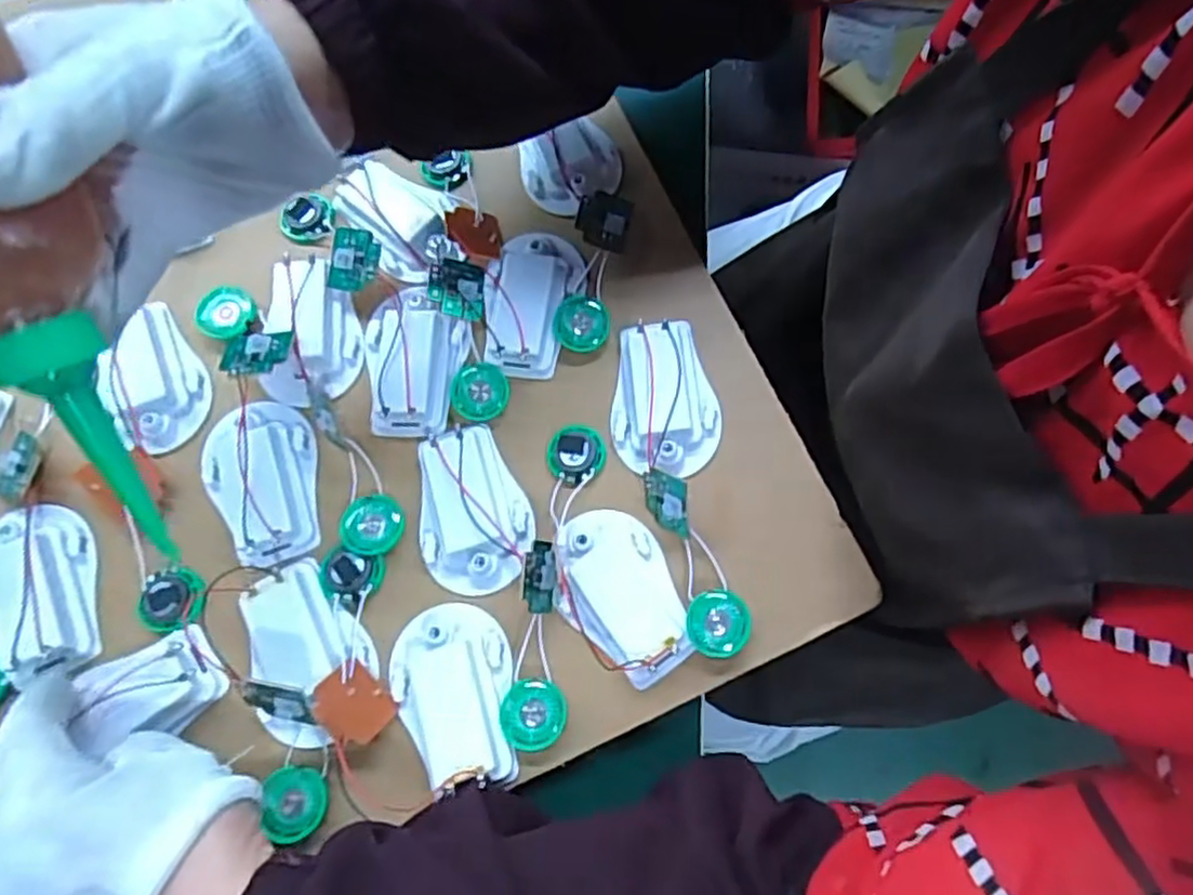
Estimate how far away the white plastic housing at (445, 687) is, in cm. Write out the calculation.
Edge pixels: (439, 604), (439, 795)
Real span ≈ 8.3 cm
Span in the image = 795 - 604 = 191 px
Focal length ≈ 750 px
Distance = focal length · real span / span in the image = 750 · 8.3 / 191 = 32.6 cm
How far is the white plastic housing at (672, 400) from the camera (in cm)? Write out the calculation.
Edge pixels: (681, 319), (682, 479)
Real span ≈ 7.8 cm
Span in the image = √((682 - 681)² + (479 - 319)²) = 160 px
Distance = focal length · real span / span in the image = 750 · 7.8 / 160 = 36.6 cm
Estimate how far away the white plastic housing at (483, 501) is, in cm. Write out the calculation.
Edge pixels: (476, 426), (476, 598)
Real span ≈ 8.2 cm
Span in the image = 598 - 426 = 172 px
Distance = focal length · real span / span in the image = 750 · 8.2 / 172 = 35.8 cm
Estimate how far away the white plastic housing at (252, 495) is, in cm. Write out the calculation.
Edge pixels: (261, 400), (261, 569)
Real span ≈ 8.2 cm
Span in the image = 569 - 400 = 169 px
Distance = focal length · real span / span in the image = 750 · 8.2 / 169 = 36.4 cm
